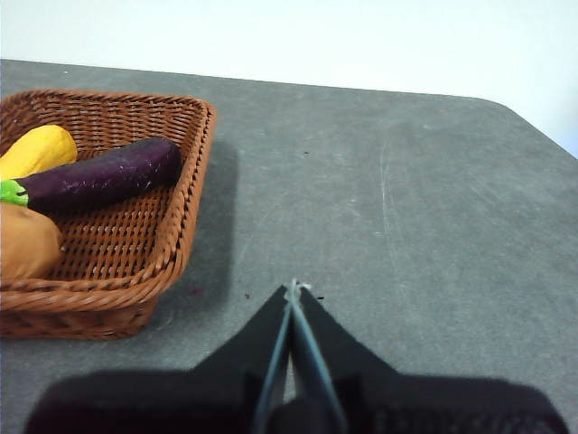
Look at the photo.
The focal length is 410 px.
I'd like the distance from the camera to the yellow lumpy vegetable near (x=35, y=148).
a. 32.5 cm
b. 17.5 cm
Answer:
a
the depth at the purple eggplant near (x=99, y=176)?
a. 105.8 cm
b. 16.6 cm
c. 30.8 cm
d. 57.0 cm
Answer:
c
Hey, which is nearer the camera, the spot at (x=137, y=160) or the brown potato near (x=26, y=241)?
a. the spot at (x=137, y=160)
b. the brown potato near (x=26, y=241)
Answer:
b
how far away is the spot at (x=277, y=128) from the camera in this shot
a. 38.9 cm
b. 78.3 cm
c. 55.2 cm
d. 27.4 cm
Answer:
c
